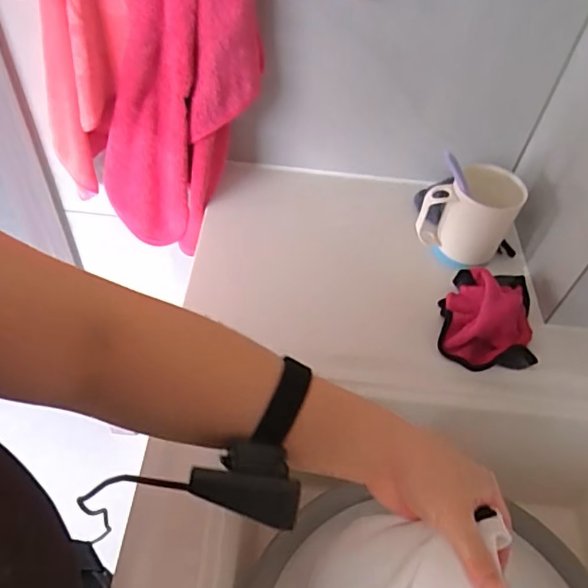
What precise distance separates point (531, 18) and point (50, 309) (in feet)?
1.92

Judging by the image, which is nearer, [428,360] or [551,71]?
[428,360]

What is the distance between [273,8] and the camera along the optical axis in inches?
22.74

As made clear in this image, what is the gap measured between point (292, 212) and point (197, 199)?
0.12 m

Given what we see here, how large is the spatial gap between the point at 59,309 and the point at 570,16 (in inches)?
23.92

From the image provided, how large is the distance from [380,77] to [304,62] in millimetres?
97

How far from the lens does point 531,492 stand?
0.69 metres

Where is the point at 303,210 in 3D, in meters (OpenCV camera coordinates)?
(0.012, -0.110, 0.707)

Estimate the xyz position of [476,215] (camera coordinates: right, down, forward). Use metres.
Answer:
(0.204, -0.087, 0.597)

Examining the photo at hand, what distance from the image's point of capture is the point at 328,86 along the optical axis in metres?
0.68

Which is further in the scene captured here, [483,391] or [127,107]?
[127,107]

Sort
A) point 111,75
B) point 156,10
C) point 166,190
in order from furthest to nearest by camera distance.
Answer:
1. point 166,190
2. point 111,75
3. point 156,10

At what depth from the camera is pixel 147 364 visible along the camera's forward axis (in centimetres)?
32.3

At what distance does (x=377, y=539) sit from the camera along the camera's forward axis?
451 millimetres

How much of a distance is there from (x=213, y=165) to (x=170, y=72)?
118mm

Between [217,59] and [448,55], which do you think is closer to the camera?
[217,59]

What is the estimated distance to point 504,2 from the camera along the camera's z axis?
1.900 feet

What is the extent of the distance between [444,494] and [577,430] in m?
0.29

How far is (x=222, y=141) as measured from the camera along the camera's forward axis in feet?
2.10

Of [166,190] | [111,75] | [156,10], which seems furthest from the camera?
[166,190]

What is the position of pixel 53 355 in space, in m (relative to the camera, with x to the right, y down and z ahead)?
(-0.136, 0.034, 0.301)

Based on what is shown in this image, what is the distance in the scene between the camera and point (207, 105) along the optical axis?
0.61 metres

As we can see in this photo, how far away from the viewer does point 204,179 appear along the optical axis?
0.67 metres
